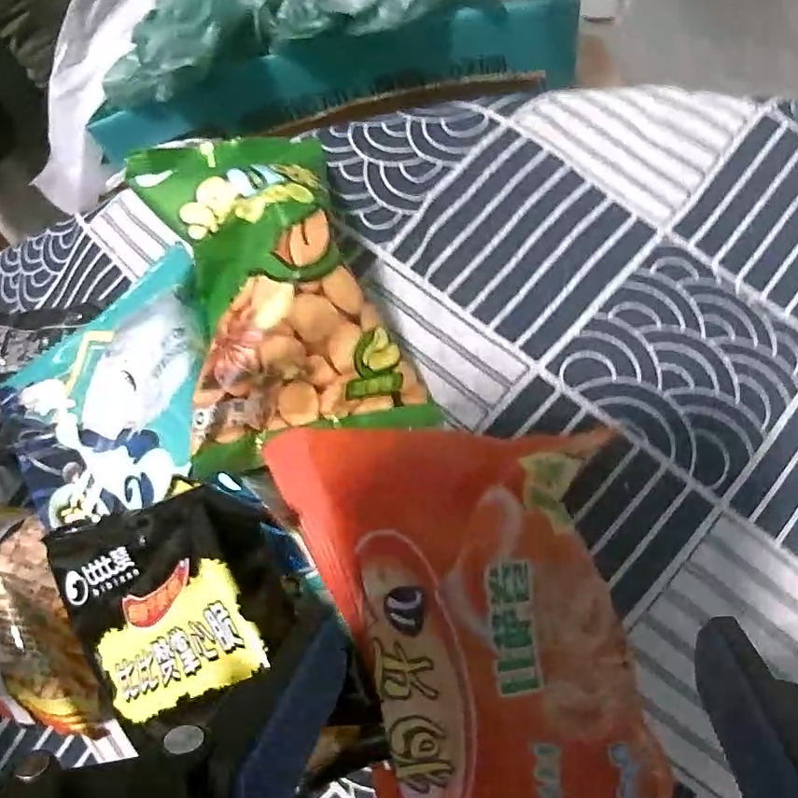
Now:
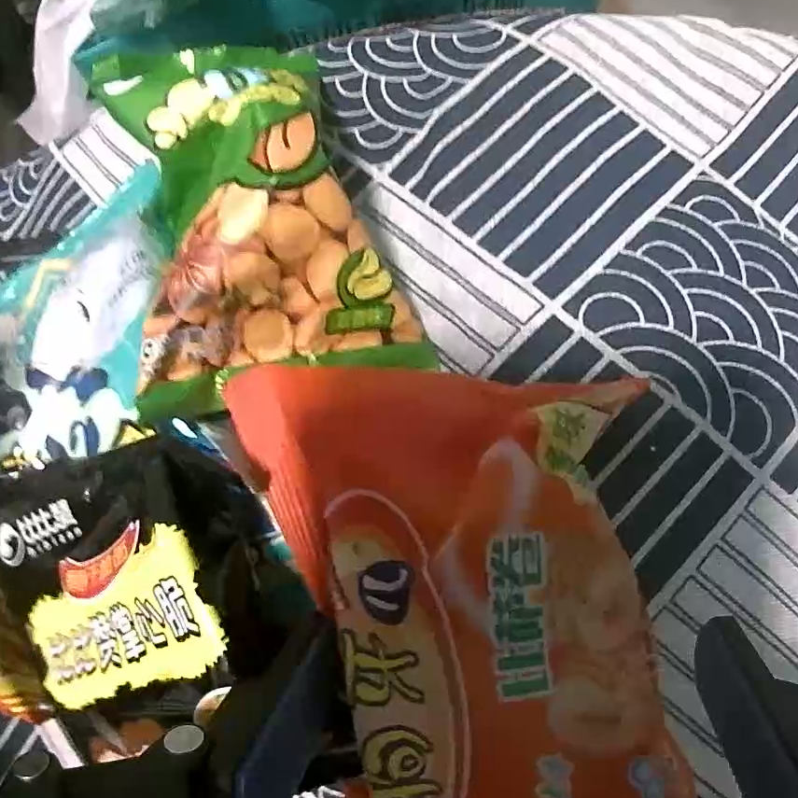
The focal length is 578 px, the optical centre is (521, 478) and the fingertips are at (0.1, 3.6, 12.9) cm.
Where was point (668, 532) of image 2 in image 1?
[640, 556]
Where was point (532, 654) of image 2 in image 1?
[525, 658]
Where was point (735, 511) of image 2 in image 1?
[698, 535]
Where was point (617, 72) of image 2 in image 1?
[587, 148]
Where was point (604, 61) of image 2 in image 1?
[575, 138]
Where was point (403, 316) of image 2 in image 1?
[410, 382]
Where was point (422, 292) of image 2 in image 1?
[425, 359]
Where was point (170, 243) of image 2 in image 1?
[204, 320]
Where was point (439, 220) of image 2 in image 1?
[437, 295]
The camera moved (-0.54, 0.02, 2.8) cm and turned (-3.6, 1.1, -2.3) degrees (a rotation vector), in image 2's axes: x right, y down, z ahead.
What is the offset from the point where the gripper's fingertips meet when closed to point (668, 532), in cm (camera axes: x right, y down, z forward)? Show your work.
Match in image 1: (640, 556)
Lens distortion: small
With the camera's turn undone = (640, 556) rotated by (3.6, -1.1, 2.3) degrees = (625, 524)
Disparity in x = 625 - 668 = -43 px
Pixels from centre = 625 - 521 = 104 px
Depth = (focal length * move right - pixels from centre * move ahead) / disparity = (578 * (-0.54) - 104 * 2.8) / (-43) = (-312.12 - 291.2) / (-43) = -603.32 / (-43) = 14.0 cm
Right of the camera ≈ 3.7 cm
Down from the camera ≈ 1.4 cm
Offset = (right, down, depth) - fingertips = (3.7, 1.4, 14.0) - (0.1, 3.6, 12.9) = (3.6, -2.2, 1.1) cm
Would closing now pinch that exact spot? no
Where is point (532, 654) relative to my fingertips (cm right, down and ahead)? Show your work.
Match in image 1: (525, 658)
Lens distortion: small
With the camera's turn undone = (525, 658) rotated by (3.6, -1.1, 2.3) degrees = (508, 619)
Disparity in y = 619 - 654 = -35 px
Pixels from centre = 619 - 478 = 141 px
Depth = (focal length * move down - pixels from centre * move ahead) / disparity = (578 * 0.02 - 141 * 2.8) / (-35) = (11.56 - 394.8) / (-35) = -383.24 / (-35) = 10.9 cm
Right of the camera = (x - centre x) * depth / focal length = (532 - 521) * 10.9 / 578 = 0.2 cm
Down from the camera = (y - centre y) * depth / focal length = (654 - 478) * 10.9 / 578 = 3.3 cm
Offset = (right, down, depth) - fingertips = (0.2, 3.3, 10.9) - (0.1, 3.6, 12.9) = (0.1, -0.3, -2.0) cm
Would closing now pinch that exact spot? yes
